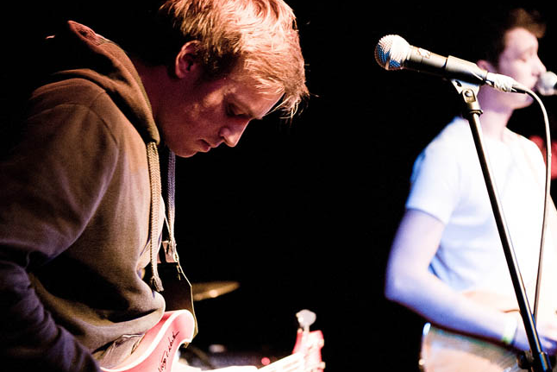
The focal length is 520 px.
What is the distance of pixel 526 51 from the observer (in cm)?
233

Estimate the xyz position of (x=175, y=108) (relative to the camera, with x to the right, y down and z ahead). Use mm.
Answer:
(-288, -218, 1478)

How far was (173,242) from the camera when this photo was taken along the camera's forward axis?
6.03 ft

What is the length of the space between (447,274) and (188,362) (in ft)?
7.47

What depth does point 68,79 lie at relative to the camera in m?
1.23

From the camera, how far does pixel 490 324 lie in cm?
195

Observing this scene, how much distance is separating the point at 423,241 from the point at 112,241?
4.37ft

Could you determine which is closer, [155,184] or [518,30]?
[155,184]

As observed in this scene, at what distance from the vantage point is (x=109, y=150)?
1.13 meters

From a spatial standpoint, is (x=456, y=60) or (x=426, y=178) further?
(x=426, y=178)

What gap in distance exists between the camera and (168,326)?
1612 mm

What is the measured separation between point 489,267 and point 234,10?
1.44m

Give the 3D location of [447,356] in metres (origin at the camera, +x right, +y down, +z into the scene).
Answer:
(0.66, 0.67, 2.01)

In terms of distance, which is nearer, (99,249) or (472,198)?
(99,249)

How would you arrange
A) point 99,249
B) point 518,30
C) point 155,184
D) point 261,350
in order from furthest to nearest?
1. point 261,350
2. point 518,30
3. point 155,184
4. point 99,249

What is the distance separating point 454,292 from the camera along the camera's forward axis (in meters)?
2.06

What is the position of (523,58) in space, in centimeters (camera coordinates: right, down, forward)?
(112, -58, 231)

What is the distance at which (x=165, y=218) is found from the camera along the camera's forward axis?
1.80 meters

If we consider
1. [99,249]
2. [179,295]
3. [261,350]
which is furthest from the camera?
[261,350]

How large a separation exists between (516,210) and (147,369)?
1.63 metres

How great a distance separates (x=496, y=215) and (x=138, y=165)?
2.91 ft

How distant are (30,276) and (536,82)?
215cm

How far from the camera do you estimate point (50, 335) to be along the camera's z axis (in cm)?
105
